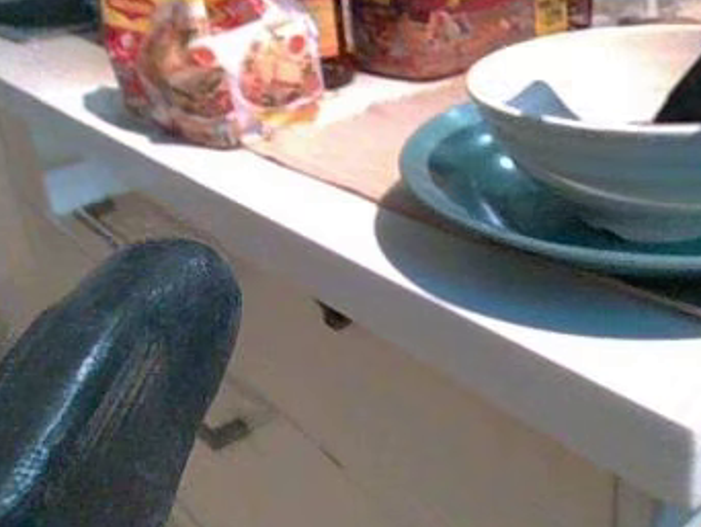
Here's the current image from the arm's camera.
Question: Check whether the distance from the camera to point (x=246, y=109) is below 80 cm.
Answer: yep

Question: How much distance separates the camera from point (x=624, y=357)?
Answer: Close to 28.2 cm.

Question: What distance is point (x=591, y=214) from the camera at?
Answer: I'd say 33.4 cm.

